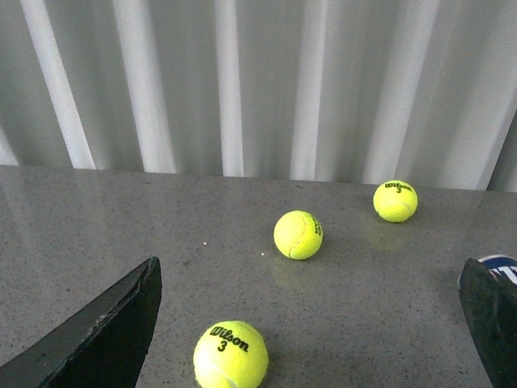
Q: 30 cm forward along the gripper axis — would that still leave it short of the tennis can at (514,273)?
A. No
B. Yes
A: A
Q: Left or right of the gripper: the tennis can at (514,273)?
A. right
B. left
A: A
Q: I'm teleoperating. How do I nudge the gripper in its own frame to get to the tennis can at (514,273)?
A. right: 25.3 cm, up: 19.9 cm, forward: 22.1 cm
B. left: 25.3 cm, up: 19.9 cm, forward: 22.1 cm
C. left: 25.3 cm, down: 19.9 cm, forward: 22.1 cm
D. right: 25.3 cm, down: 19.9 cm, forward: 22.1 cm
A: D
